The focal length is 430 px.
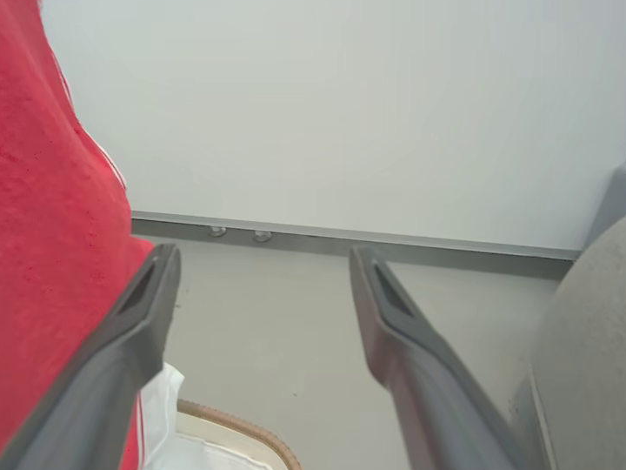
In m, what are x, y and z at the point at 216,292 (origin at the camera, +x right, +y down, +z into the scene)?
(-0.178, 0.107, 0.772)

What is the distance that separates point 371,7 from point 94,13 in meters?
0.420

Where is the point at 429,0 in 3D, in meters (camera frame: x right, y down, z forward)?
(0.144, -0.294, 0.547)

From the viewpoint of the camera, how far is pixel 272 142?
0.700 metres

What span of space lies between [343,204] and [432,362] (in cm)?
68.1

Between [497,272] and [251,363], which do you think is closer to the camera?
[251,363]

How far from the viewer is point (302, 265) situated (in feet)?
2.723

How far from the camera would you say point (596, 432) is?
1.187 ft

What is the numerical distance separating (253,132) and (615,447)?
0.574 meters

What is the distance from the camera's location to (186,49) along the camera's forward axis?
0.626 m

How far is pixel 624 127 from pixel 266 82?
0.485 m

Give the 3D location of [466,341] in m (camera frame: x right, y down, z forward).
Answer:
(0.228, 0.160, 0.687)

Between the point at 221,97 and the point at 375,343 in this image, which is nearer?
the point at 375,343

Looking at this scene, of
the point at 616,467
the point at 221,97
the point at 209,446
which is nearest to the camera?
the point at 616,467

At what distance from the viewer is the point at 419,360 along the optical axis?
0.077 metres

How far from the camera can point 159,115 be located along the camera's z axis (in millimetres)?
702

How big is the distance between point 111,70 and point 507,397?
0.769m

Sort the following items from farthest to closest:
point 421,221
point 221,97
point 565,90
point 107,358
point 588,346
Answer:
1. point 421,221
2. point 221,97
3. point 565,90
4. point 588,346
5. point 107,358

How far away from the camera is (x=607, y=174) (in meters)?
0.649

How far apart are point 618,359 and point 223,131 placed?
0.581m

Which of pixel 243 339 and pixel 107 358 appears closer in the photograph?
pixel 107 358

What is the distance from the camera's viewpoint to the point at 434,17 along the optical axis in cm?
55.9

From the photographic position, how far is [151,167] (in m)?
0.772
